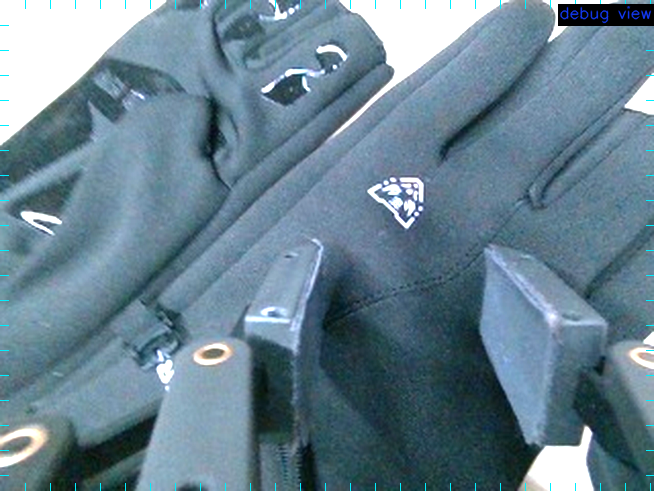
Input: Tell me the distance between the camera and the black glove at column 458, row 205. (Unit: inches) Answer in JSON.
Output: {"answer_in": 3.9}
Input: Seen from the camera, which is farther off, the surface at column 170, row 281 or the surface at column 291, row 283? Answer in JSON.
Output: {"answer": "surface at column 170, row 281"}
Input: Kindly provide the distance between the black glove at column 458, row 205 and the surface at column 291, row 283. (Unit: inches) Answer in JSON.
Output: {"answer_in": 1.7}
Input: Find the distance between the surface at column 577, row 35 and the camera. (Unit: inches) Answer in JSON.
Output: {"answer_in": 5.0}
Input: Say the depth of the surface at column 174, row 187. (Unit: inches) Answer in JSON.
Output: {"answer_in": 5.4}
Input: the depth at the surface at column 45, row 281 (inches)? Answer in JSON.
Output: {"answer_in": 5.3}
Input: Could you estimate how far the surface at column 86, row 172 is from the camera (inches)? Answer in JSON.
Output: {"answer_in": 5.9}
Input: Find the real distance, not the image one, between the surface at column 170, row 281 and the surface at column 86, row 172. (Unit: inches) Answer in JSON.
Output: {"answer_in": 2.1}
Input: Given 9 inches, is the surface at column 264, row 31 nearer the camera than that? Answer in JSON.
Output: {"answer": true}
